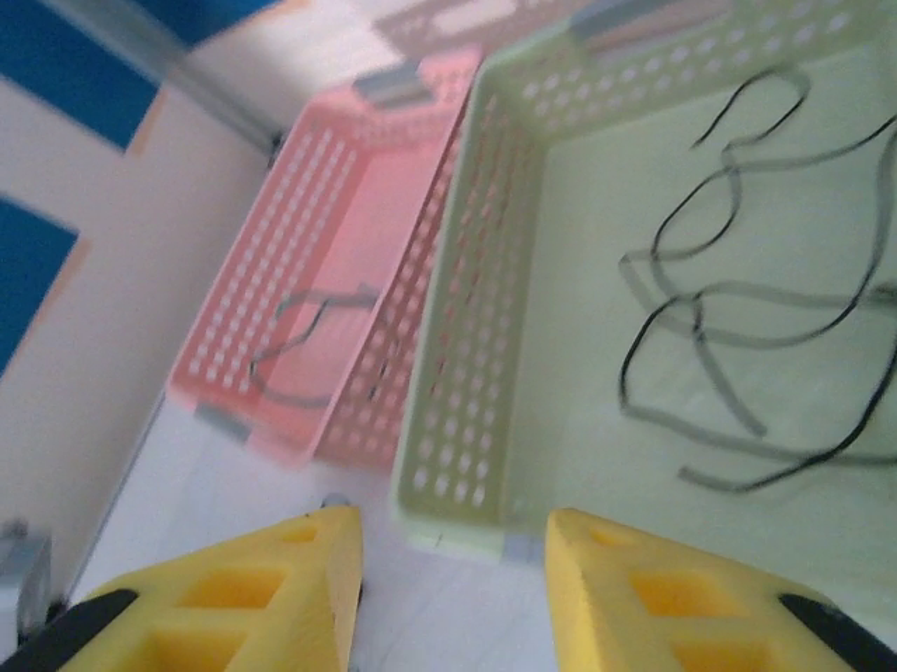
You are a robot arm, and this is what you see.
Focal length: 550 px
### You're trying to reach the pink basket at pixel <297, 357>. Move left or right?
left

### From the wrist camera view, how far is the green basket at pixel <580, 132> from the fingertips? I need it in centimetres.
around 34.1 centimetres

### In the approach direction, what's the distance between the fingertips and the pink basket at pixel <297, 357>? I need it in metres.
around 0.349 metres

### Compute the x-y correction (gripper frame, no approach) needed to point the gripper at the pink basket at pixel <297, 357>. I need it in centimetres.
13.3 centimetres to the left / 16.0 centimetres down

